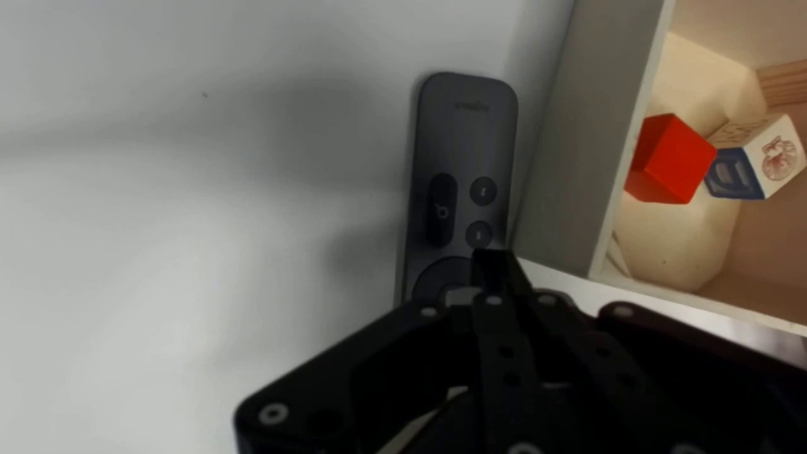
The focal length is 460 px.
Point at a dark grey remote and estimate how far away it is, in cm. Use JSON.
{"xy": [463, 145], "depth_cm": 20.3}
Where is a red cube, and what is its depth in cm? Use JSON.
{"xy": [671, 161], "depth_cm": 20.0}
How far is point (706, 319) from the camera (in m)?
0.255
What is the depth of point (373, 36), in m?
0.196
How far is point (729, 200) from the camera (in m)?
0.247
